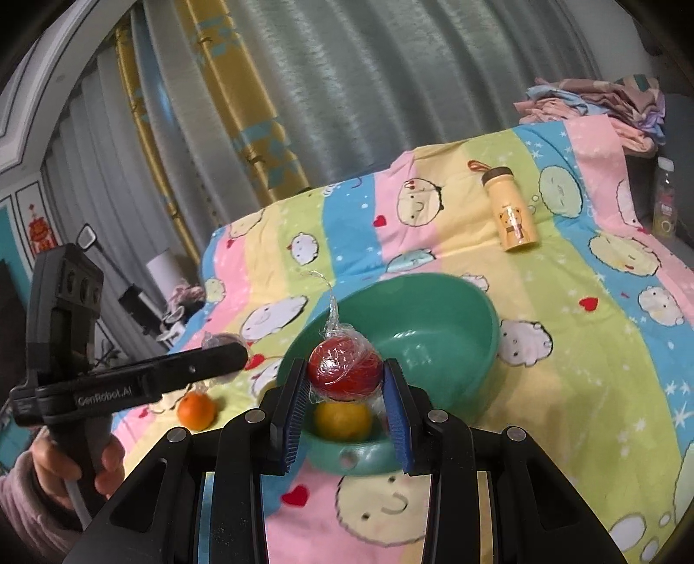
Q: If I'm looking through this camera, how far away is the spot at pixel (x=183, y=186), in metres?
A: 0.983m
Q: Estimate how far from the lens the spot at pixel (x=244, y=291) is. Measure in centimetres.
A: 69.8cm
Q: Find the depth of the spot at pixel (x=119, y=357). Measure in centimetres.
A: 177.9cm
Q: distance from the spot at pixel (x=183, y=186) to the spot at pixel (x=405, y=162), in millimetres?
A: 1025mm
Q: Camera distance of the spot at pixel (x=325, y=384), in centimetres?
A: 11.1cm
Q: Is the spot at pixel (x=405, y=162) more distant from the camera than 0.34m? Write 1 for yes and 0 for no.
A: 1
